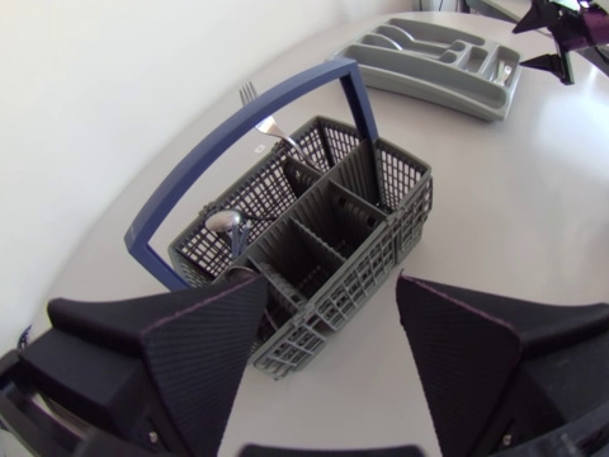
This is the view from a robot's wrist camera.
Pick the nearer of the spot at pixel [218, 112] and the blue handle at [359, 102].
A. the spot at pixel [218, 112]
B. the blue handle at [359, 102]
B

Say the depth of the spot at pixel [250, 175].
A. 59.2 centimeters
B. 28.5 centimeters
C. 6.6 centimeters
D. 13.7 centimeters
B

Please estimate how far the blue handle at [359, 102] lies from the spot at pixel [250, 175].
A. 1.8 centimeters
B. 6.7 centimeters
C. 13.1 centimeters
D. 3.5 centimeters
C

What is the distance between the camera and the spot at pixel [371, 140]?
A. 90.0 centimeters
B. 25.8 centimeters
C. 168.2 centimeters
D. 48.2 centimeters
B

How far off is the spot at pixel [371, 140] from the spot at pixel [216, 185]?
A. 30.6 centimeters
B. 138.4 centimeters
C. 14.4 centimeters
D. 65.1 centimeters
A

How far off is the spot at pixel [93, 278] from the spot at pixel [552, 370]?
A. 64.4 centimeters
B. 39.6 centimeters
A

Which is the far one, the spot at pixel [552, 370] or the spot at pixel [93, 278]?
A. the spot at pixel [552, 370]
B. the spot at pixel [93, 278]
B

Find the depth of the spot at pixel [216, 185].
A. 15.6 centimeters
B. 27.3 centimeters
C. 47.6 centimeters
C

